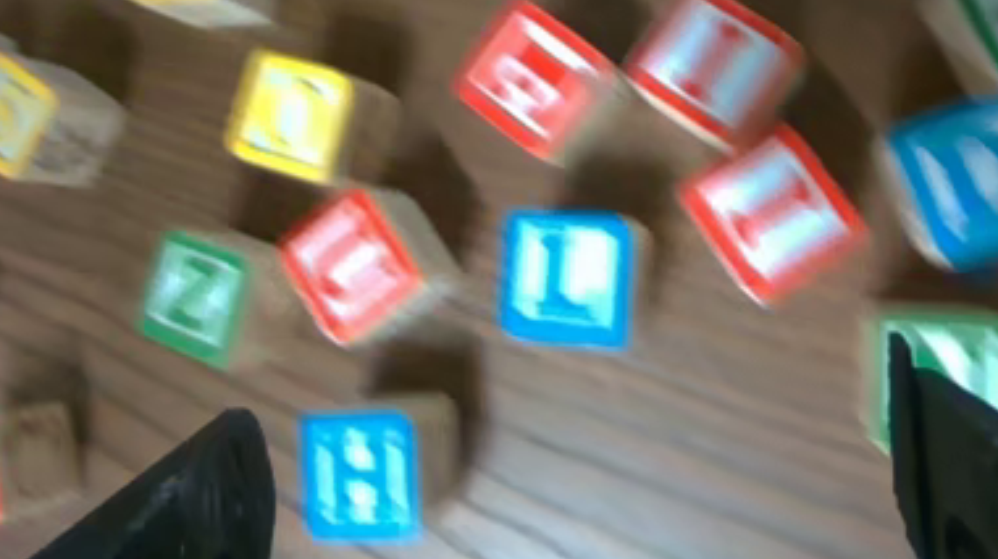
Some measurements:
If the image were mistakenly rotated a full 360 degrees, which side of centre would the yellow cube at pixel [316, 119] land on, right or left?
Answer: left
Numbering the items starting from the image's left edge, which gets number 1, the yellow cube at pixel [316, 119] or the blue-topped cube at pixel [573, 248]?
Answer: the yellow cube
